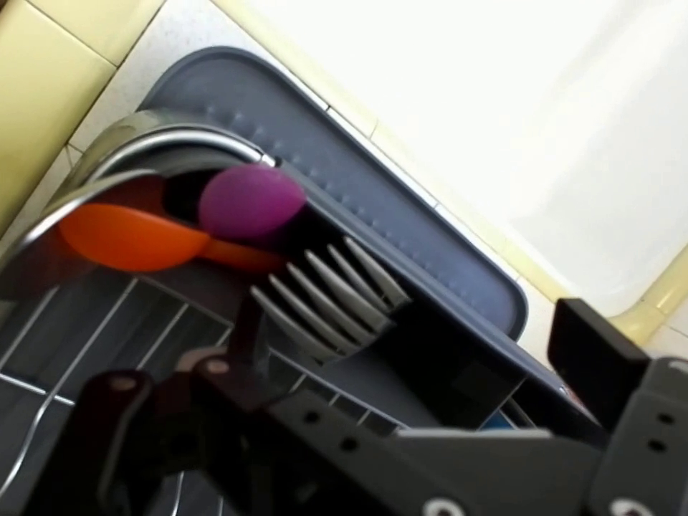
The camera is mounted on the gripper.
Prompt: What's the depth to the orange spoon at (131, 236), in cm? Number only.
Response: 13.5

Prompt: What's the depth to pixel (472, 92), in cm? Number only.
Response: 55.8

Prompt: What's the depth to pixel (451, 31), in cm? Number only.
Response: 52.4

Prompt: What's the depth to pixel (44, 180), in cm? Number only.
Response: 27.5

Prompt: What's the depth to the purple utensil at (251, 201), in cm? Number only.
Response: 14.8

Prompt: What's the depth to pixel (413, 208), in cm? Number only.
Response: 32.1

